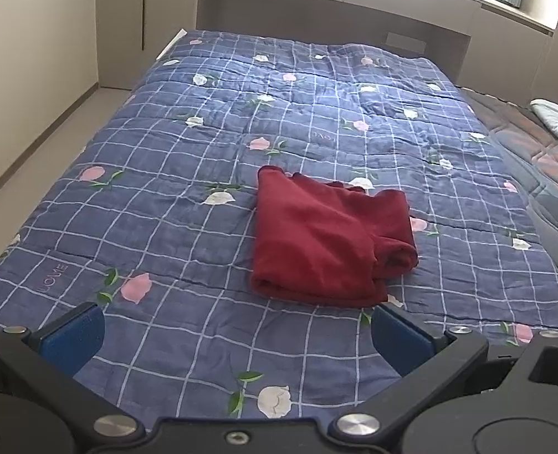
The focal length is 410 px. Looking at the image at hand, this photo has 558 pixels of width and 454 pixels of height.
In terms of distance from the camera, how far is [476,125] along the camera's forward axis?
3.727 ft

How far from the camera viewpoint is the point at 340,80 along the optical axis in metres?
1.278

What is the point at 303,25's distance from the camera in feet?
7.273

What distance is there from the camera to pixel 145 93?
100.0cm

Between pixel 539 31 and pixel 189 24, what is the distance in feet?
6.136

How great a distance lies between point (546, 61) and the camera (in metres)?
1.793

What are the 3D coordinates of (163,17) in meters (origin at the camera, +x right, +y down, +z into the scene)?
(-0.570, -1.065, 1.866)

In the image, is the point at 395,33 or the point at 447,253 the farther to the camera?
the point at 395,33

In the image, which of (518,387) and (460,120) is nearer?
(518,387)

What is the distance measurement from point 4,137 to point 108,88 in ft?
2.949

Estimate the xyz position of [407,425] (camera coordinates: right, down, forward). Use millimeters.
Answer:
(24, 35, 66)

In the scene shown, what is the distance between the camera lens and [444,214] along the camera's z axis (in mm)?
790

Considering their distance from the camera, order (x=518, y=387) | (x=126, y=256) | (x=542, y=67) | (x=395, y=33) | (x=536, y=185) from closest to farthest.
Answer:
(x=518, y=387)
(x=126, y=256)
(x=536, y=185)
(x=542, y=67)
(x=395, y=33)

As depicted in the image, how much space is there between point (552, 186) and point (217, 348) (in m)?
1.100

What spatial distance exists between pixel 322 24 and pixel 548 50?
4.351ft

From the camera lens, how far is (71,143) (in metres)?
1.739

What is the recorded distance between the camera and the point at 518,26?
1.708m

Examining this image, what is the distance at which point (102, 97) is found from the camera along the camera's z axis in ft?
6.799

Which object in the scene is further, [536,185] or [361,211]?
[536,185]

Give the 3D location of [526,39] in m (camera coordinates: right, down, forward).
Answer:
(1.333, -0.951, 1.744)

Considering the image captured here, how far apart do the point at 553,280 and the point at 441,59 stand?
1848mm

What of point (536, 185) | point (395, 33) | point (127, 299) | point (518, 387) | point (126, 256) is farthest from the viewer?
point (395, 33)

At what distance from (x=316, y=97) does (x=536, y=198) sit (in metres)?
0.689
